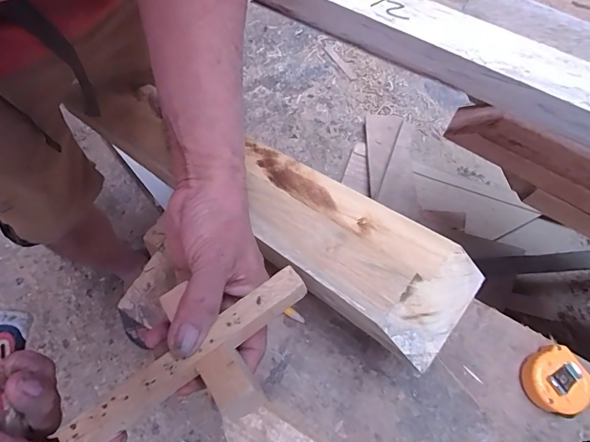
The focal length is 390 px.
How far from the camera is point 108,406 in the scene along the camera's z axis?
234 millimetres

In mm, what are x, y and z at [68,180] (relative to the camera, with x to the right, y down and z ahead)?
(-337, -59, 577)

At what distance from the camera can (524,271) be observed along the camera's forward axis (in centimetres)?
97.5

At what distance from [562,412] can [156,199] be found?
3.207 ft

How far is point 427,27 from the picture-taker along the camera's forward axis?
33.8cm

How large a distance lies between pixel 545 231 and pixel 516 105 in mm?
977

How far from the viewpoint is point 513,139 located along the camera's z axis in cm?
37.8

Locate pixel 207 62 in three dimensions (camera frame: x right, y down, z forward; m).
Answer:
(-0.064, -0.116, 0.286)

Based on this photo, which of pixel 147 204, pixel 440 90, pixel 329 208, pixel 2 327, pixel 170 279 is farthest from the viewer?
pixel 440 90

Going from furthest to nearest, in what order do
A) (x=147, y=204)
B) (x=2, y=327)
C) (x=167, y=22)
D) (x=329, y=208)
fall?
(x=147, y=204)
(x=329, y=208)
(x=167, y=22)
(x=2, y=327)

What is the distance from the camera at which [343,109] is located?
128.3cm

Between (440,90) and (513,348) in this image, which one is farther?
(440,90)

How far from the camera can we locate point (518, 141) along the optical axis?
37.6cm

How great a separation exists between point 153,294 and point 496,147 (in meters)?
0.383

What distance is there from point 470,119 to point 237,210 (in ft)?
0.916

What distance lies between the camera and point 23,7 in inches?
14.43

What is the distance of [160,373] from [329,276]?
0.485 ft

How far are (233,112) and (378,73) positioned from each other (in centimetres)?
116.0

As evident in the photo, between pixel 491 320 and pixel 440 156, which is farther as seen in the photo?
pixel 440 156

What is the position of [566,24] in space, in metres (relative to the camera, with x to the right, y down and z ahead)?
(0.234, -0.169, 0.341)

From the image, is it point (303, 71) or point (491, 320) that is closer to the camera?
point (491, 320)

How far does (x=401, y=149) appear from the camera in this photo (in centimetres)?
109.3

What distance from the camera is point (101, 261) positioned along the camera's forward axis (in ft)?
2.343
